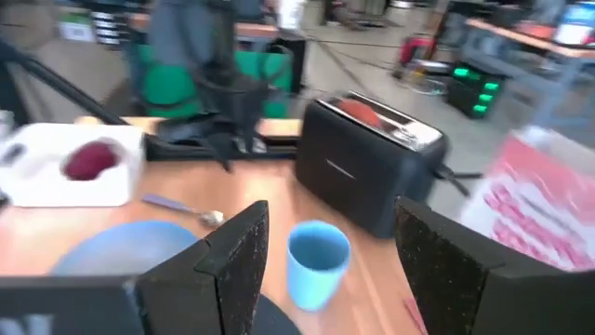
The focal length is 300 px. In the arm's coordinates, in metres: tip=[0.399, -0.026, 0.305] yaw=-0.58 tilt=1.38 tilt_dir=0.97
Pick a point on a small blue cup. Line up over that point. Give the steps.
Small blue cup: pixel (319, 247)
Spot straight below the gripper: below the picture
Error right in the picture ≈ 0.043 m
Error up in the picture ≈ 0.197 m
Picture right, in the arm's axes = (cos(yaw), sin(yaw)) = (cos(-0.58), sin(-0.58)) = (0.836, -0.548)
Picture up, in the arm's axes = (-sin(yaw), cos(yaw)) = (0.548, 0.836)
Move = error right * picture right + error up * picture up = 0.043 * (0.836, -0.548) + 0.197 * (0.548, 0.836) = (0.144, 0.141) m
Goal = tip + move = (0.399, -0.026) + (0.144, 0.141) = (0.543, 0.115) m
Distance to move = sqrt(0.144^2 + 0.141^2) = 0.202 m
Lined up already (within 0.02 m)? 0.202 >= 0.02, so no
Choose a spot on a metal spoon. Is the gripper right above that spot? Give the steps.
Metal spoon: pixel (211, 218)
Spot straight below the gripper: below the picture
Error right in the picture ≈ -0.123 m
Error up in the picture ≈ 0.301 m
Picture right, in the arm's axes = (cos(yaw), sin(yaw)) = (cos(-0.58), sin(-0.58)) = (0.836, -0.548)
Picture up, in the arm's axes = (-sin(yaw), cos(yaw)) = (0.548, 0.836)
Move = error right * picture right + error up * picture up = -0.123 * (0.836, -0.548) + 0.301 * (0.548, 0.836) = (0.062, 0.319) m
Goal = tip + move = (0.399, -0.026) + (0.062, 0.319) = (0.461, 0.293) m
Distance to move = sqrt(0.062^2 + 0.319^2) = 0.325 m
Lined up (within 0.02 m)? 0.325 >= 0.02, so no
